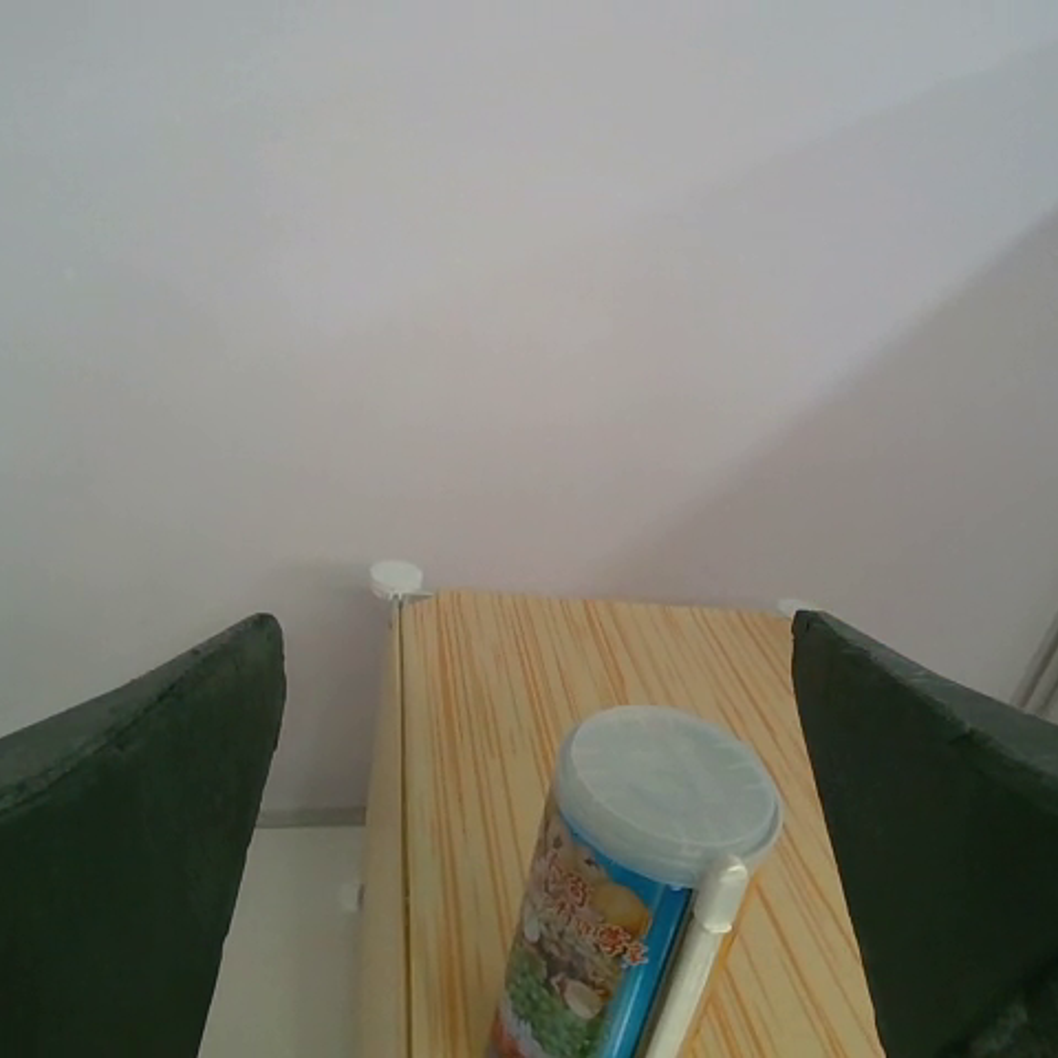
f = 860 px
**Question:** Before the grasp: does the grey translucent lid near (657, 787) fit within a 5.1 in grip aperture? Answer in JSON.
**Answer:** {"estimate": true}

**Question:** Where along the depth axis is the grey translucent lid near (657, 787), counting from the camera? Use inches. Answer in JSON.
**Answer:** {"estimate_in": 9.2}

